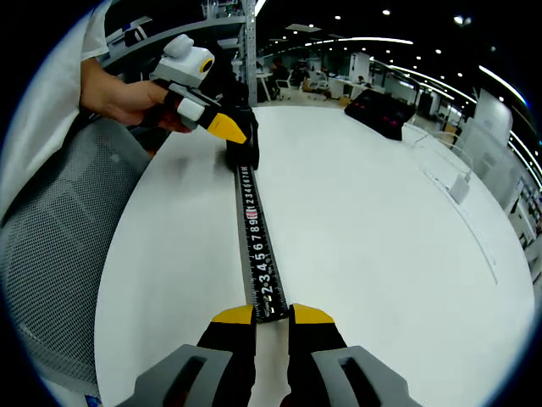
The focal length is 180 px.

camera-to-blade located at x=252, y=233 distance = 15.9 cm
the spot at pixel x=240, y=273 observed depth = 14.9 cm
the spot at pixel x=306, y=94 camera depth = 370.0 cm
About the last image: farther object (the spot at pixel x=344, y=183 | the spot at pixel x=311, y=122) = the spot at pixel x=311, y=122
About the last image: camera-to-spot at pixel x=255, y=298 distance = 11.2 cm
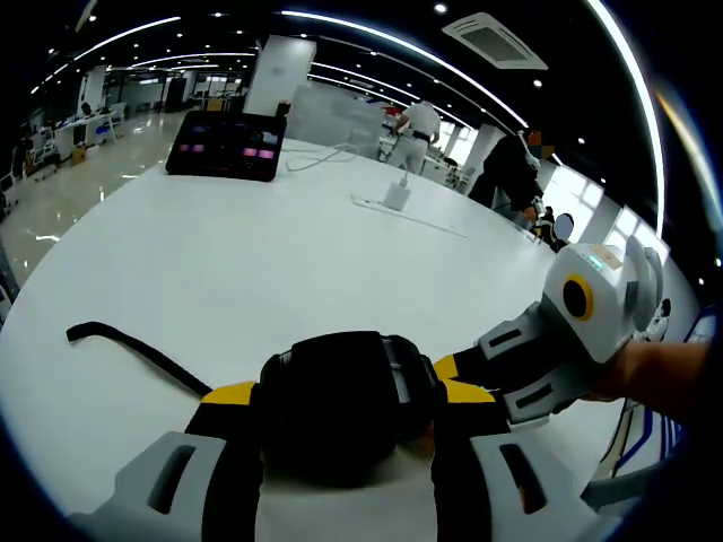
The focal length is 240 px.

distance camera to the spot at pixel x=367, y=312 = 23.7 cm
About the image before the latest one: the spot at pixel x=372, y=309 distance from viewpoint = 12.4 cm
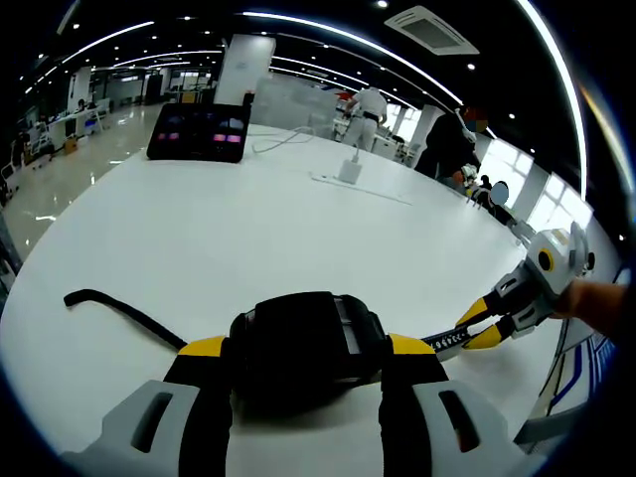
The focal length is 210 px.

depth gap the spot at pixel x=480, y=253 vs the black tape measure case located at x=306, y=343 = 38.0 cm
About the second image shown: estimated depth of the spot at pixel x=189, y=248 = 22.3 cm
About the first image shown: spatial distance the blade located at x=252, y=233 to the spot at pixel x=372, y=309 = 12.8 cm
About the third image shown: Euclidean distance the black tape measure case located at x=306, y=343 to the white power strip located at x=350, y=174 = 45.0 cm
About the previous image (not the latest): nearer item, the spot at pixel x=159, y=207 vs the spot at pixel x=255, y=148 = the spot at pixel x=159, y=207
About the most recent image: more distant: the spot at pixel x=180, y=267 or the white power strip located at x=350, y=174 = the white power strip located at x=350, y=174
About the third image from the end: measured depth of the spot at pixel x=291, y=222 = 18.7 cm
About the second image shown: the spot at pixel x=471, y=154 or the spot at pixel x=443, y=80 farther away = the spot at pixel x=471, y=154
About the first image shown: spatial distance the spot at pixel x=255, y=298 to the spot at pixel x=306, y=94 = 482.6 cm
